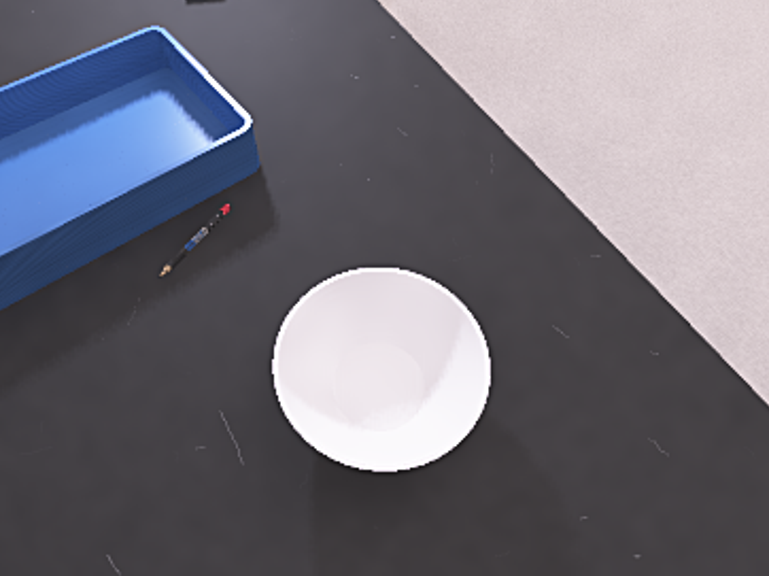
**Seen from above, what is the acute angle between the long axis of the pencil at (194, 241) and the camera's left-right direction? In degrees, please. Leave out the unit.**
59

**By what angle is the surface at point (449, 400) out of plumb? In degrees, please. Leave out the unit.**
41

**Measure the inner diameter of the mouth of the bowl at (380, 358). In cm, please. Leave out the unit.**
15.6

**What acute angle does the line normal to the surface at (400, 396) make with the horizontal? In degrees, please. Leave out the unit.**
90

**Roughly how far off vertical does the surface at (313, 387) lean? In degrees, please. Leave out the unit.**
43

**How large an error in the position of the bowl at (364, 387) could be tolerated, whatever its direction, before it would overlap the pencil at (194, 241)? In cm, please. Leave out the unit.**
15.4

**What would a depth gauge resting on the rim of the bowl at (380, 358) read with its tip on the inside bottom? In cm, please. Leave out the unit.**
5.3

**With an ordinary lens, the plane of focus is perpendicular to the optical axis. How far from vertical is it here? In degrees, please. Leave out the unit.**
59

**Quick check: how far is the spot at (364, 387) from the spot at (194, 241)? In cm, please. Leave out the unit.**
22.2

